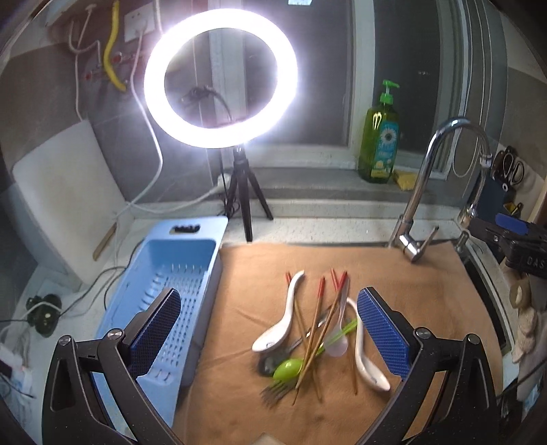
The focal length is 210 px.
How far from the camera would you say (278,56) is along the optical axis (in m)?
0.262

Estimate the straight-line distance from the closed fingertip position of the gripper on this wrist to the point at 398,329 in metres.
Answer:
0.083

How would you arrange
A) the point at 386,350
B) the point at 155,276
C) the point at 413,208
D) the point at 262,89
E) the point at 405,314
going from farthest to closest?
the point at 262,89 → the point at 155,276 → the point at 413,208 → the point at 405,314 → the point at 386,350

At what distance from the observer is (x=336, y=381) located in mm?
219

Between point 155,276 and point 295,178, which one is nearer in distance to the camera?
point 155,276

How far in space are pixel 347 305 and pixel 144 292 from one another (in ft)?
1.253

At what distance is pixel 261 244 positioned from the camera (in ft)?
1.376

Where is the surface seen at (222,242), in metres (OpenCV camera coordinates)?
(-0.112, 0.035, 0.491)

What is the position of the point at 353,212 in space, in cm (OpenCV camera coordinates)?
(22.3, -4.1, 53.1)

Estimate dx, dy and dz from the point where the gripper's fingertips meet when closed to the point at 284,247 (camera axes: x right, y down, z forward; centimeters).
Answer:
(2.9, 0.3, 28.0)

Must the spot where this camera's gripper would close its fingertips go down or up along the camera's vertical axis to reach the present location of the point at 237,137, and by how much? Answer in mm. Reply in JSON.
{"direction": "up", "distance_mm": 202}

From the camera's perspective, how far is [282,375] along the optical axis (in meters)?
0.221

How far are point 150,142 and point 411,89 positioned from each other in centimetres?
76.0

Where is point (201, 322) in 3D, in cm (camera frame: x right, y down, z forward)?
(-10.1, 13.9, 27.5)

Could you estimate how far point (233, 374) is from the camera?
0.233 m

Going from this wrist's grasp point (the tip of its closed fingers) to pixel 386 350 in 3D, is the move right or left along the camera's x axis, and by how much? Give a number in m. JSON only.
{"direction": "right", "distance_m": 0.052}

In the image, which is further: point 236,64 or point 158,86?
point 236,64

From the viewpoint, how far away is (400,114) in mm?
497

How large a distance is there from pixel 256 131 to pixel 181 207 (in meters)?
0.299

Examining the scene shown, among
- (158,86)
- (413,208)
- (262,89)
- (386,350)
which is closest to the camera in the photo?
(386,350)

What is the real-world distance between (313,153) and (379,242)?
0.306 metres

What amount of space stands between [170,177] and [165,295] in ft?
1.583

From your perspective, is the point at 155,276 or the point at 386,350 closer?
the point at 386,350

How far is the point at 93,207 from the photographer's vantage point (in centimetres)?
40.1

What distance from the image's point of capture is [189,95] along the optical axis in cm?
33.7

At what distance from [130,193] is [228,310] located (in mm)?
471

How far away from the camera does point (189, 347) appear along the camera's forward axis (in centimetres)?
22.0
